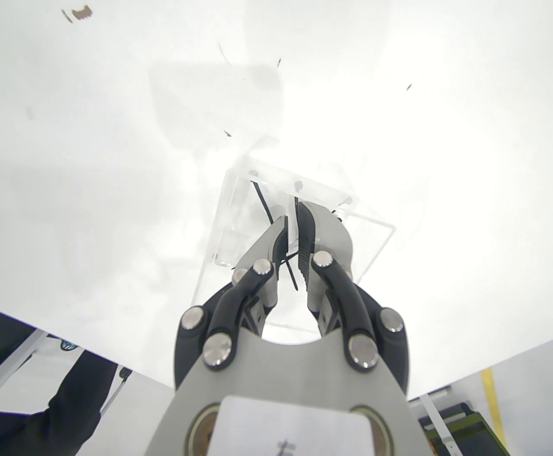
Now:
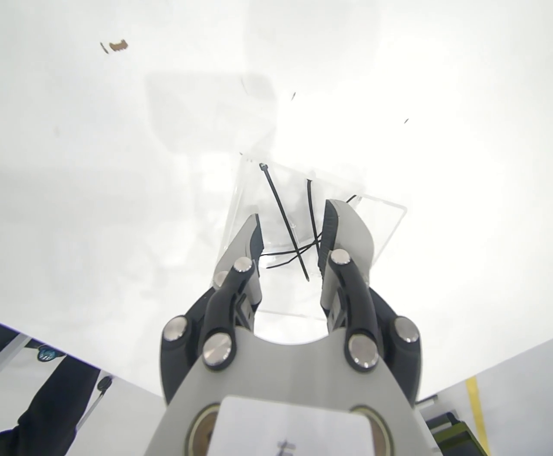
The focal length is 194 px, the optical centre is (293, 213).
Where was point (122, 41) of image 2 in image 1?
[86, 7]
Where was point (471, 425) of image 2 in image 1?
[486, 416]
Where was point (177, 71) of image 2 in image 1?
[148, 38]
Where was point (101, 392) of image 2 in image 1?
[123, 379]
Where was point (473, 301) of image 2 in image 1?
[489, 290]
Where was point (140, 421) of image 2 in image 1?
[160, 406]
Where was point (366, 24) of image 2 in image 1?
out of view
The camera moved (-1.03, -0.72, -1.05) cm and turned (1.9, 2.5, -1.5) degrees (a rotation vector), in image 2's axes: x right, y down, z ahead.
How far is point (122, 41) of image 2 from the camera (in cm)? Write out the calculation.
Same point in image 1: (86, 7)
Lens distortion: too large to triangulate
Estimated depth: about 9.6 cm
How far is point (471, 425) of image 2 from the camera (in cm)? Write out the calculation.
Same point in image 1: (486, 416)
Lens distortion: too large to triangulate
Estimated depth: about 210.7 cm
